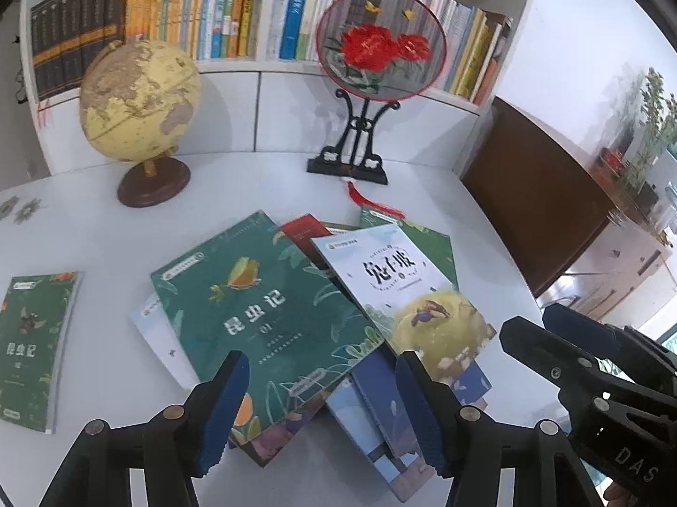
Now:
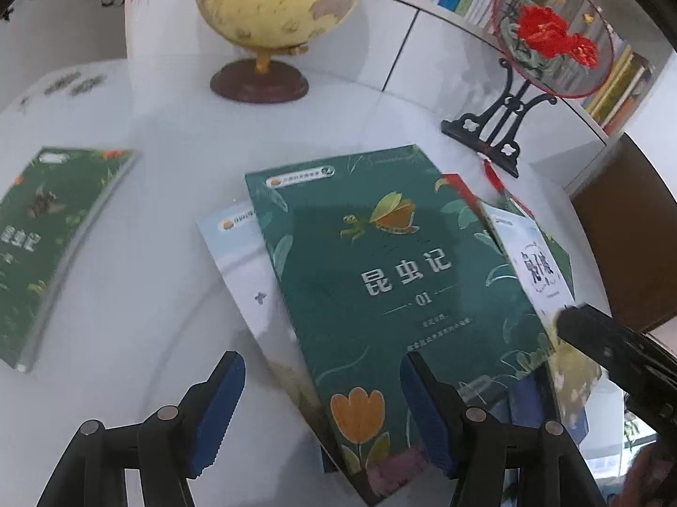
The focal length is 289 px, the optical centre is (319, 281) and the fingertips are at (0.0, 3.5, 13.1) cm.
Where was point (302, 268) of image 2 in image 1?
[190, 328]
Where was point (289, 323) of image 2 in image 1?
[189, 364]
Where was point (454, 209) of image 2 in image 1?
[288, 254]
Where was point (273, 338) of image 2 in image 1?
[183, 375]
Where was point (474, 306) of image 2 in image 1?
[305, 322]
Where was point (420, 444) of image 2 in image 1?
[283, 421]
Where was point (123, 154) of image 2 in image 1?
[72, 275]
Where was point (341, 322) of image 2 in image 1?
[216, 356]
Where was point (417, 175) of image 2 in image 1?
[261, 236]
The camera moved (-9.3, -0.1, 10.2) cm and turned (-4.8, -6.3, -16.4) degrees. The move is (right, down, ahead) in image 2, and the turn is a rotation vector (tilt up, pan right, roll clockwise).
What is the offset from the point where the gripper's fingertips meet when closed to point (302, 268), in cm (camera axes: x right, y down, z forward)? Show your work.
Same point in image 1: (190, 328)
Lens distortion: too large to triangulate
Estimated depth ≈ 17.8 cm
Right of the camera = (x − centre x) × depth ÷ focal length = (302 − 319) × 17.8 ÷ 289 = -1.0 cm
Down from the camera = (y − centre y) × depth ÷ focal length = (268 − 281) × 17.8 ÷ 289 = -0.8 cm
Offset = (right, down, depth) − fingertips = (-1.0, -0.8, 17.8) − (0.0, 3.5, 13.1) = (-1.0, -4.3, 4.7) cm
Would the fingertips close on that exact spot? no
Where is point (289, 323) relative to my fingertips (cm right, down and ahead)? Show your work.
Same point in image 1: (189, 364)
Lens distortion: too large to triangulate
Estimated depth ≈ 16.7 cm
Right of the camera = (x − centre x) × depth ÷ focal length = (289 − 319) × 16.7 ÷ 289 = -1.7 cm
Down from the camera = (y − centre y) × depth ÷ focal length = (323 − 281) × 16.7 ÷ 289 = 2.4 cm
Offset = (right, down, depth) − fingertips = (-1.7, 2.4, 16.7) − (0.0, 3.5, 13.1) = (-1.7, -1.1, 3.6) cm
Would the fingertips close on that exact spot? no
